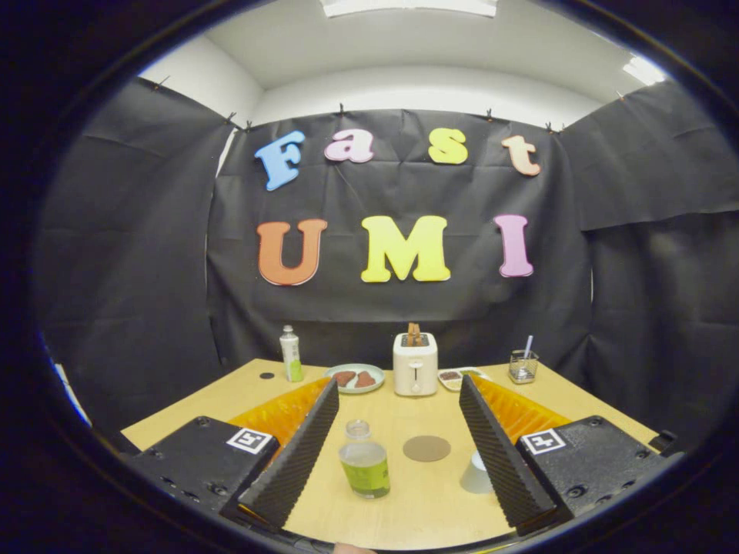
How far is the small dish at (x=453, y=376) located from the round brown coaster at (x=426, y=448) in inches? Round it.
15 in
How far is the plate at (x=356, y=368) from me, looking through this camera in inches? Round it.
32 in
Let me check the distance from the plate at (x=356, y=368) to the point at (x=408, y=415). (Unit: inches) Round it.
13 in
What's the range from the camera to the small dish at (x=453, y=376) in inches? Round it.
28 in
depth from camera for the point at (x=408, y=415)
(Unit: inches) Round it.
20 in
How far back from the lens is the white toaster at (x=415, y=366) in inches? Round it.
24 in
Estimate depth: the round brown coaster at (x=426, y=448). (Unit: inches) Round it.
14 in
